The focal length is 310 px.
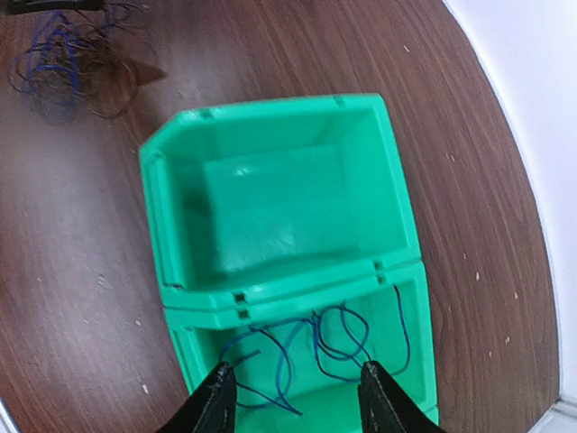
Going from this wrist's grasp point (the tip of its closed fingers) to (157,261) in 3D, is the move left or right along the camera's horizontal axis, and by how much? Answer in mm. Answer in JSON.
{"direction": "left", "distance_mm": 98}

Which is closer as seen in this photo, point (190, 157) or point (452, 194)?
point (190, 157)

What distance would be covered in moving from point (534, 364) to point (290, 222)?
422 mm

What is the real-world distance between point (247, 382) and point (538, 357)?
1.382 ft

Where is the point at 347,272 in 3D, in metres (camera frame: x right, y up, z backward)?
(0.033, -0.036, -0.183)

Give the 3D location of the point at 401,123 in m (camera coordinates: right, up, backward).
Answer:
(0.114, 0.096, -0.298)

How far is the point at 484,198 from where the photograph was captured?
1.032ft

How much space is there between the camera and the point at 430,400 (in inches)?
7.35

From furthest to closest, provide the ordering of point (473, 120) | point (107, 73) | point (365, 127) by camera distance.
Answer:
point (473, 120) > point (107, 73) > point (365, 127)

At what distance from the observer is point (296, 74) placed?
279mm

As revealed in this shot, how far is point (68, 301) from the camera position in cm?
21.0

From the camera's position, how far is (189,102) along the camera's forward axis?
0.253 metres

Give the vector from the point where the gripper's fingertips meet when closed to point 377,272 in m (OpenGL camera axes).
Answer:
(0.052, 0.018, -0.095)

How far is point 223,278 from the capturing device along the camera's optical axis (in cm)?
23.9

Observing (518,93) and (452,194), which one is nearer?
(452,194)

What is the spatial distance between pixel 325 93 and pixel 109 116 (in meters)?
0.208

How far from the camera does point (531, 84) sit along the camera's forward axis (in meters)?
0.305

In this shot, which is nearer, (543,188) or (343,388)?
(343,388)

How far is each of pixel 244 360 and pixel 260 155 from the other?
175 mm

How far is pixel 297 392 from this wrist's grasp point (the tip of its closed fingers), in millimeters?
184

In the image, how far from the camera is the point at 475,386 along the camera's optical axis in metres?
0.287

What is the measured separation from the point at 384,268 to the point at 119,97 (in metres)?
0.268

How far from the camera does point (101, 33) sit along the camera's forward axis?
240 mm

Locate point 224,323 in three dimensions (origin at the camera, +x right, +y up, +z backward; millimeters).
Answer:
(-38, -61, -163)

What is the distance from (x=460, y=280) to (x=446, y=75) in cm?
25.0

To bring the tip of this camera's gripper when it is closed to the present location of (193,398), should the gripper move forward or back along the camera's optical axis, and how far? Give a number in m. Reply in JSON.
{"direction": "back", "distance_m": 0.023}

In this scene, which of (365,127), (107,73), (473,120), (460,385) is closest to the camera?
(365,127)
